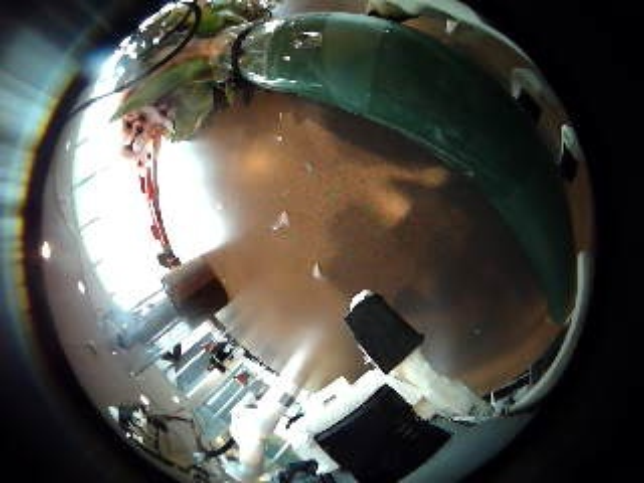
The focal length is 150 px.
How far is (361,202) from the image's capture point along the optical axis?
0.072 meters

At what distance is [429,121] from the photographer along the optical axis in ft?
0.131

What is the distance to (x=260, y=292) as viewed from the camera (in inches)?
6.51

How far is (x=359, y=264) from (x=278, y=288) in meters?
0.089

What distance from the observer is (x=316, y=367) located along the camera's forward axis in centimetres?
18.8

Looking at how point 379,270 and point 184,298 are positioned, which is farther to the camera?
point 184,298

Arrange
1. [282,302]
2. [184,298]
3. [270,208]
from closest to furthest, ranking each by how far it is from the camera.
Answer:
1. [270,208]
2. [282,302]
3. [184,298]

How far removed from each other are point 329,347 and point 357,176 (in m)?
0.166

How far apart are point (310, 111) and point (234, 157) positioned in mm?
75

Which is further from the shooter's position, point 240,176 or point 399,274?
point 240,176

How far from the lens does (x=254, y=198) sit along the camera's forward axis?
0.110 meters

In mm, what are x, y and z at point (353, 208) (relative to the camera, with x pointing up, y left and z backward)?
(15, -19, -75)

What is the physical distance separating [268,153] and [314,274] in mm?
88

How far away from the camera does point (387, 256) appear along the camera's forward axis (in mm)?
75

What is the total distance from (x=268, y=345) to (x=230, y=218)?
26.0 centimetres

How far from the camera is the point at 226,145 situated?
0.104 metres

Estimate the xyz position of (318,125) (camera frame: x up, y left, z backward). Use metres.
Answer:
(0.057, -0.001, -0.066)

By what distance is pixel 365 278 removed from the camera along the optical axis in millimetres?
87

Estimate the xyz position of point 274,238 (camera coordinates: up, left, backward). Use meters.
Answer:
(-0.001, 0.032, -0.115)

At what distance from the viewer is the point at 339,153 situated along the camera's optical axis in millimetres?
68

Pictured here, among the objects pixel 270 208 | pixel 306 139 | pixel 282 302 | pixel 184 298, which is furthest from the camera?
pixel 184 298

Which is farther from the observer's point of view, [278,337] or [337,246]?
[278,337]

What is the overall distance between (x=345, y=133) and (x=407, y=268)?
74 mm
